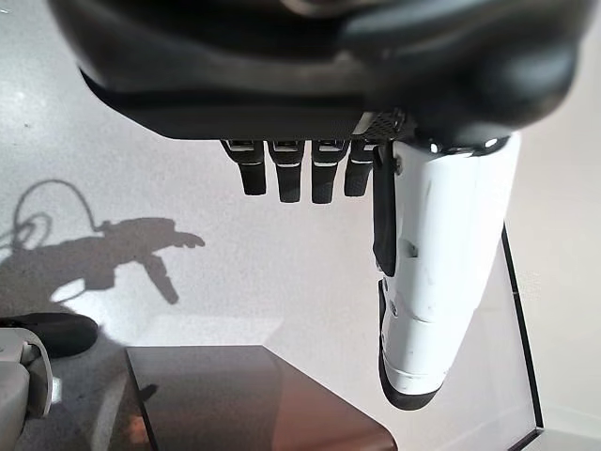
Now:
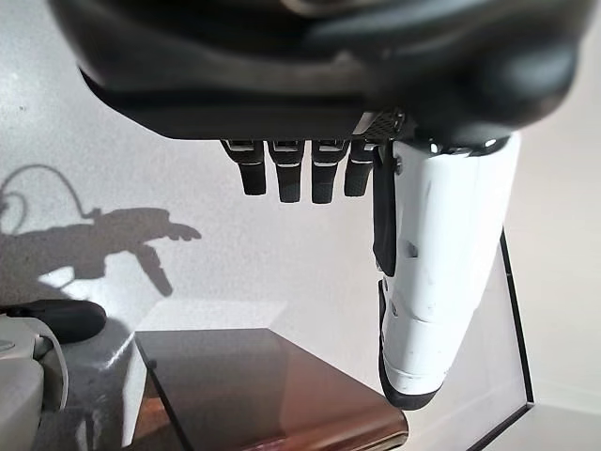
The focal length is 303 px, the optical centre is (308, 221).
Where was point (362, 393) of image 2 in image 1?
[355, 416]
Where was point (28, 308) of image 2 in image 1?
[20, 321]
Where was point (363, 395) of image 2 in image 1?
[357, 418]
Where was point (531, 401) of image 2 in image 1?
[540, 426]
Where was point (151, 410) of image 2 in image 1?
[140, 428]
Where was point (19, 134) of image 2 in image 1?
[22, 151]
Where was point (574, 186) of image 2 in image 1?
[579, 203]
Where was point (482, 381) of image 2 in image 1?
[488, 403]
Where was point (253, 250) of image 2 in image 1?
[249, 265]
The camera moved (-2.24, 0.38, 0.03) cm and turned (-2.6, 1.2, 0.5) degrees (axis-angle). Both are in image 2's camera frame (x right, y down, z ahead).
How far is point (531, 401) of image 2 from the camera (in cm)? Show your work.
Match in image 1: (540, 426)
Lens distortion: small
With the camera's turn undone = (540, 426) rotated by (2.6, -1.2, -0.5) degrees = (525, 402)
Parallax in x = 525 - 531 = -6 px, too small to triangulate
Depth ≈ 145.2 cm
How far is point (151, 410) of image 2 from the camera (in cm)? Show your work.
Match in image 1: (140, 428)
Lens distortion: small
With the camera's turn undone = (140, 428) rotated by (2.6, -1.2, -0.5) degrees = (138, 412)
Parallax in x = 138 - 151 = -13 px
Pixels from centre = 138 - 308 = -170 px
Depth = (focal length · move right - pixels from centre · move ahead) / parallax = (303 · (-2.24) - (-170) · 0.03) / (-13) = (-678.72 - (-5.1)) / (-13) = -673.62 / (-13) = 51.8 cm
